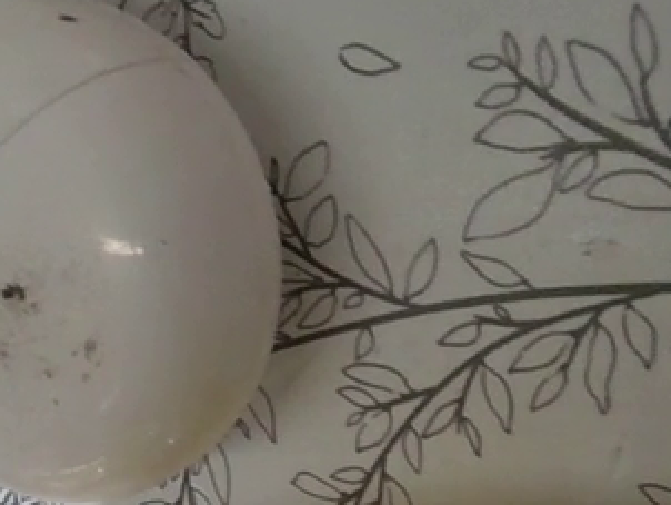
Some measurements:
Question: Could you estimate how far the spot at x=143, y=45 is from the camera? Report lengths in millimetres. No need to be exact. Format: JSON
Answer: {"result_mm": 74}

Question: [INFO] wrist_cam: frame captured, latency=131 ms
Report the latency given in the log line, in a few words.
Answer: 131 ms

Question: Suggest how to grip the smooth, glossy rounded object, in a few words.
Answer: Gently but firmly; it may slip.

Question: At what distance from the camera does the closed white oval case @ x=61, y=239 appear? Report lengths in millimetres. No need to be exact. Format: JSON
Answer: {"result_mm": 71}

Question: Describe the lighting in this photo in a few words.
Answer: Dim, with small bright reflections.

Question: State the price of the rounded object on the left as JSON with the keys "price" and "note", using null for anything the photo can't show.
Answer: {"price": null, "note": "can't tell from the photo"}

